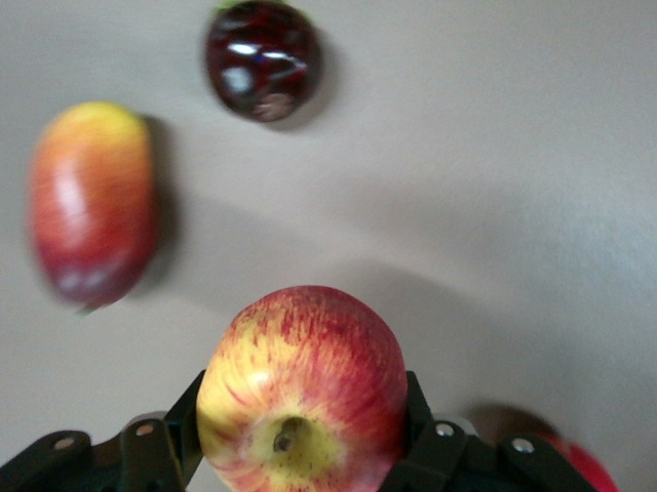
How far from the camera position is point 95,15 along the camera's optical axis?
0.234 meters

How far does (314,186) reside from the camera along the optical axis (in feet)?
0.799

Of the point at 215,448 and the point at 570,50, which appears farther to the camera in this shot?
the point at 570,50

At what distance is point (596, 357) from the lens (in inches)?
9.79

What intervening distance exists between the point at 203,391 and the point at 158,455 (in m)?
0.027

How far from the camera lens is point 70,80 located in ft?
0.801

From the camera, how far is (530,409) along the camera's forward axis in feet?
0.855

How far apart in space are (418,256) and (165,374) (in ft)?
0.642

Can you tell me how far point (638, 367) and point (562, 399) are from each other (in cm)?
4.9

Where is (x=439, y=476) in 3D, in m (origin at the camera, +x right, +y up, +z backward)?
(0.023, -0.049, -0.085)

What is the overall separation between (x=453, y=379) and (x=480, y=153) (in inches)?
5.74

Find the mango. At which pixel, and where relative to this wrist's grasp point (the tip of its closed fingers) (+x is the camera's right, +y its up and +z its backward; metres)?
(91, 200), offset (-0.115, 0.088, -0.042)

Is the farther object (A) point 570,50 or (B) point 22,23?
(B) point 22,23

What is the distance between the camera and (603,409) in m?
0.255

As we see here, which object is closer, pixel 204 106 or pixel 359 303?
pixel 359 303

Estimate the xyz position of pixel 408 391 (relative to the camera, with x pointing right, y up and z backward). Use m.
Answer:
(0.027, -0.049, -0.139)

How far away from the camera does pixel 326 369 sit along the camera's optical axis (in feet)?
0.357

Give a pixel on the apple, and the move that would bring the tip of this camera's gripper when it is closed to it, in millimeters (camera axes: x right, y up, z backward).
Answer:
[303, 390], offset (3, 24, 56)

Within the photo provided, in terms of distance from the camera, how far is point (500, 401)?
0.262m
